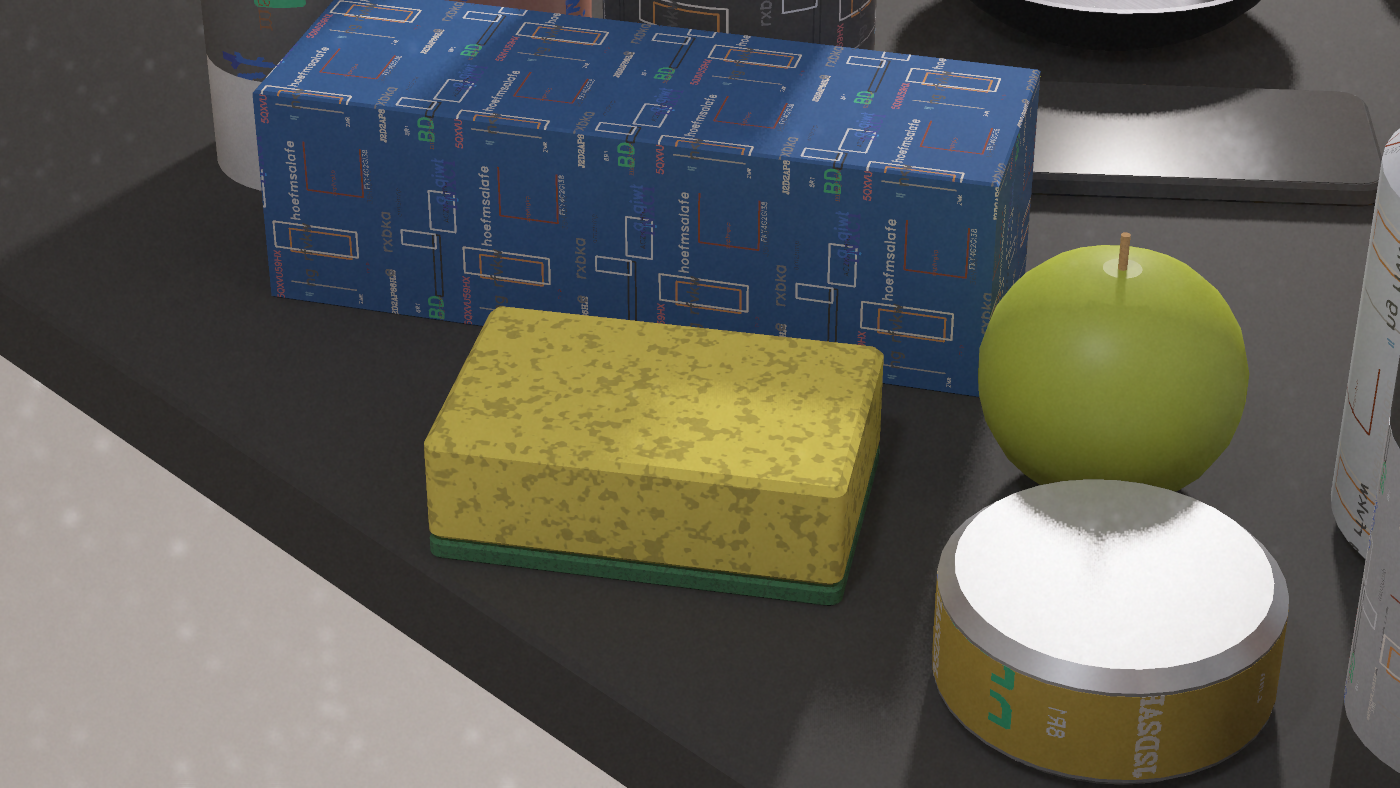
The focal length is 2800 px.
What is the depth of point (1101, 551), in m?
0.685
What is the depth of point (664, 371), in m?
0.750
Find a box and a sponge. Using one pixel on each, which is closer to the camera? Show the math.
Box: pixel (647, 179), depth ≈ 79.6 cm
Sponge: pixel (657, 454), depth ≈ 71.7 cm
Depths: 71.7 < 79.6
Closer to the camera: sponge
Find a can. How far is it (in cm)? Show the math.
Pixel: (1109, 631)
Opposite edges: (935, 608), (1281, 655)
Size in pixels = √((1281 − 935)² + (655 − 608)²) = 349 px
True size ≈ 8.2 cm
Distance = focal length × true size / size in pixels = 2800 × 8.2 / 349 = 65.8 cm
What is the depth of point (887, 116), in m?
0.801
